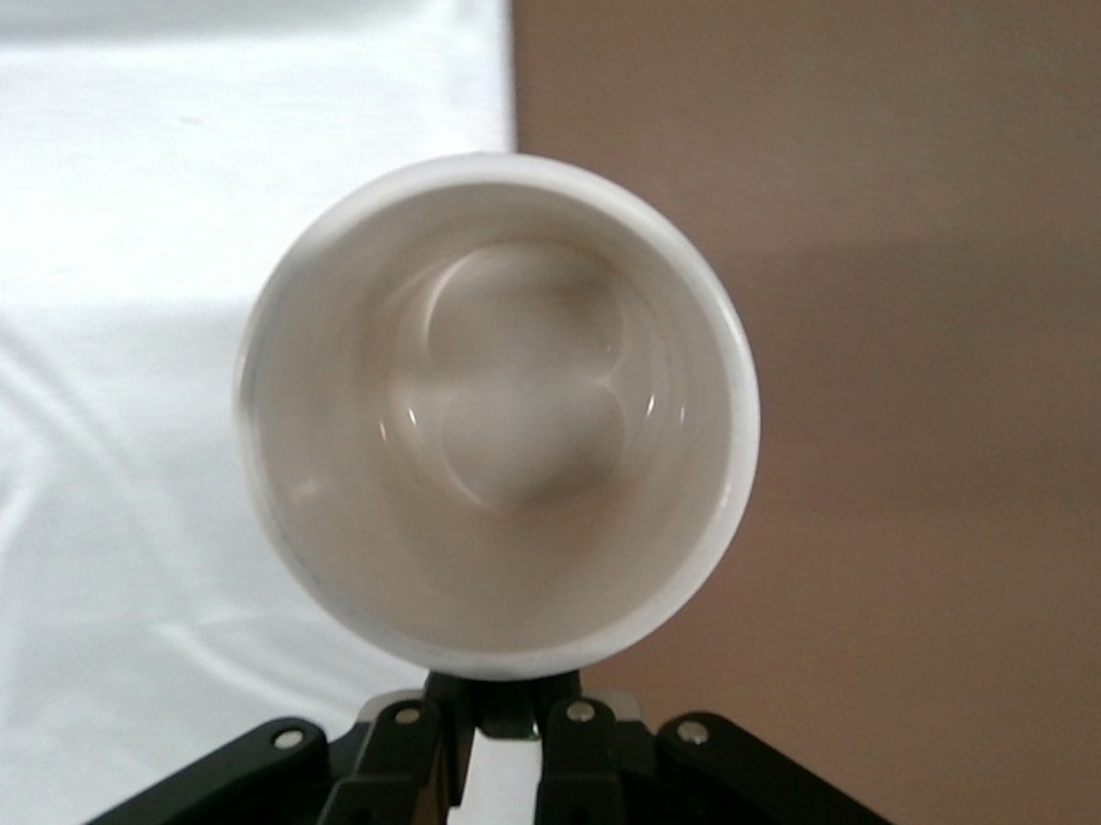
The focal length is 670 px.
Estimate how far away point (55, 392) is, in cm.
33.0
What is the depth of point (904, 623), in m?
0.336
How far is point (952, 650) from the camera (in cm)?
33.8
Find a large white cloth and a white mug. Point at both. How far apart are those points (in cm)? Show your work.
Large white cloth: at (178, 136), depth ≈ 29.8 cm
White mug: at (499, 411), depth ≈ 19.1 cm
Difference in the image plane ≈ 19.9 cm
Depth difference = 29.8 - 19.1 = 10.7 cm
Total distance = √(difference in the image plane² + depth difference²) = √(19.9² + 10.7²) = 22.6 cm
